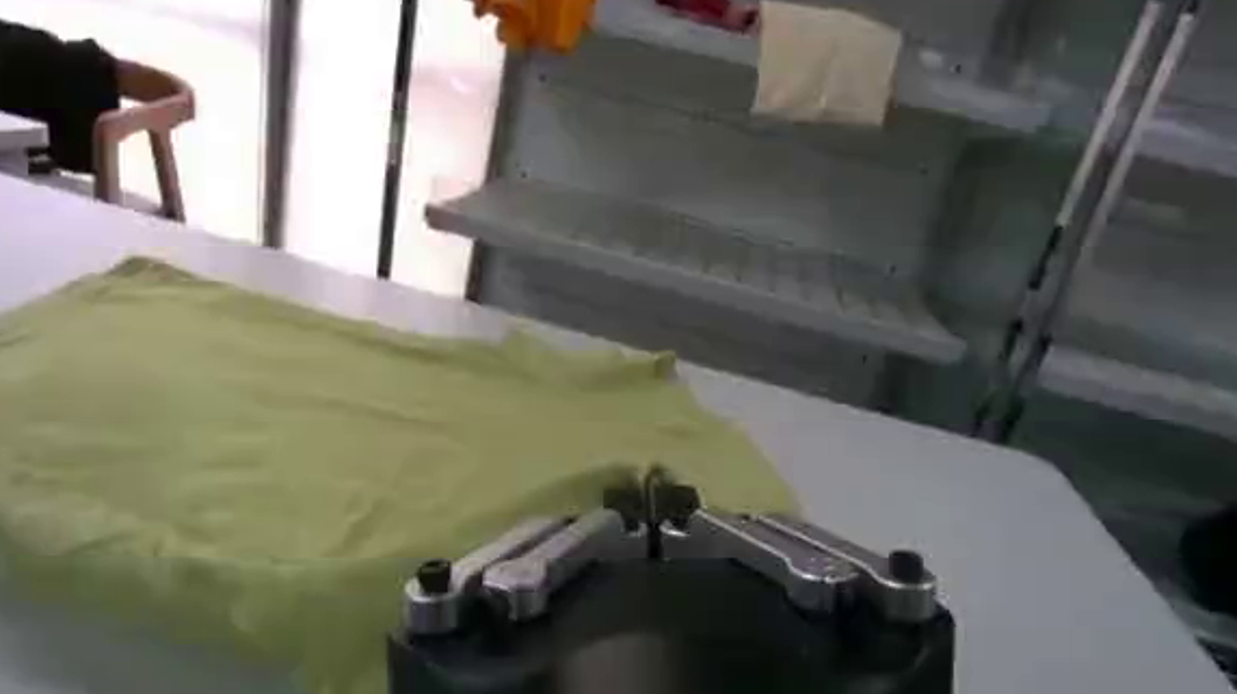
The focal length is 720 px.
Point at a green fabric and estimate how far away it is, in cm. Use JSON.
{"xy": [215, 452], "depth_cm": 37.7}
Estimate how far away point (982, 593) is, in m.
0.414
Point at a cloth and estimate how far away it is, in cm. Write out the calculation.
Pixel: (829, 52)
Edge pixels: (761, 58), (894, 74)
Apparent size = √((894 − 761)² + (74 − 58)²) = 134 px
True size ≈ 19.0 cm
Distance from the camera = focal length × true size ÷ apparent size = 720 × 19.0 ÷ 134 = 102.1 cm
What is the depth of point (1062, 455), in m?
1.459
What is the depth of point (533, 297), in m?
1.580
